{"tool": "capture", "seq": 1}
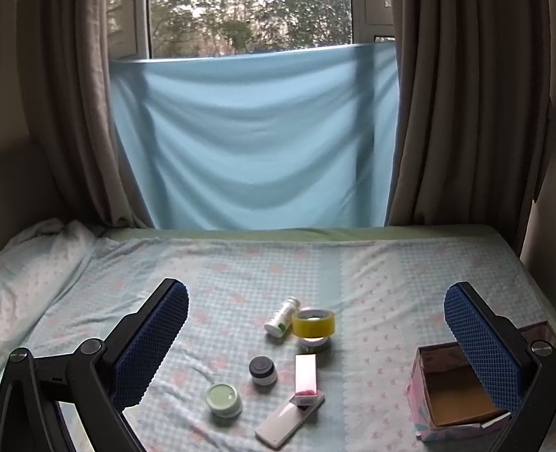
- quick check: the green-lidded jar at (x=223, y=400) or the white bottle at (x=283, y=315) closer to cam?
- the green-lidded jar
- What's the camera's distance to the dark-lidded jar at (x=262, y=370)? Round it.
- around 59 centimeters
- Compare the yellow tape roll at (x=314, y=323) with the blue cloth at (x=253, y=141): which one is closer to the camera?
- the yellow tape roll
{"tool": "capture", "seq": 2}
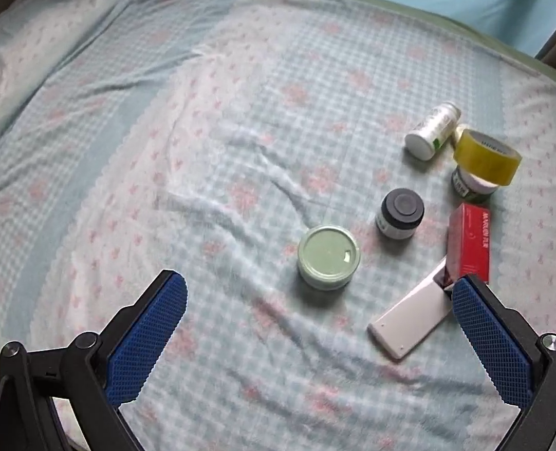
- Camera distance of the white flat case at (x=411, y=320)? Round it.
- around 33 centimeters
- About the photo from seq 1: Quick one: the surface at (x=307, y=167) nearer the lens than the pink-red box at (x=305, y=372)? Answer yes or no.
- no
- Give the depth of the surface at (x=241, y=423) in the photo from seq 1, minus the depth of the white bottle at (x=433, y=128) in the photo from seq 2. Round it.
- 13 centimeters
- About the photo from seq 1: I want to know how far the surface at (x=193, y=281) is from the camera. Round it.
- around 91 centimeters
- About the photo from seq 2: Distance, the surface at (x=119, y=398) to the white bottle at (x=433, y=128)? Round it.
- around 46 centimeters
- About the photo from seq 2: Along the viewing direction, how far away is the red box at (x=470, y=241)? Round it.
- around 32 centimeters
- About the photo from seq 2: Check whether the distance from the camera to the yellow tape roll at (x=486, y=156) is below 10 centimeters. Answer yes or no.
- no
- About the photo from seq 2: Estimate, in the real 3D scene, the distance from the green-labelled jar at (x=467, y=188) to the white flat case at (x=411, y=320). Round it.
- around 20 centimeters
